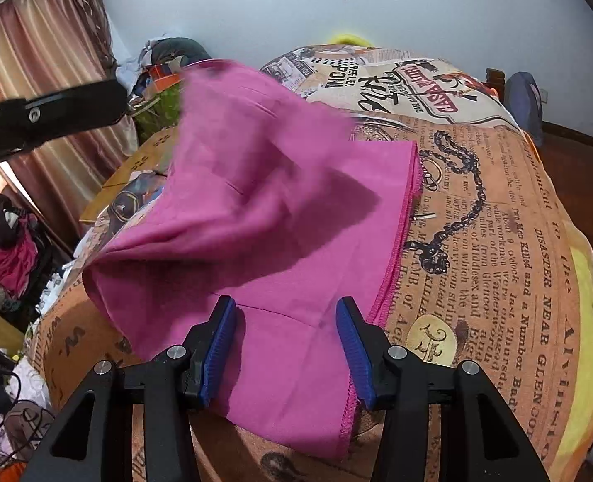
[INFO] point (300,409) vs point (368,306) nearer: Point (300,409)
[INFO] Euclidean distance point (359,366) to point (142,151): 104.0 centimeters
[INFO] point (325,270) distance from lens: 14.5 centimeters
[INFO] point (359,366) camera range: 7.9 centimeters
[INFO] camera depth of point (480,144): 24.3 centimeters
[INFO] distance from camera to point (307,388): 9.6 centimeters
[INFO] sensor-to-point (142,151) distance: 82.1 centimeters
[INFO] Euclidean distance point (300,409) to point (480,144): 33.5 centimeters
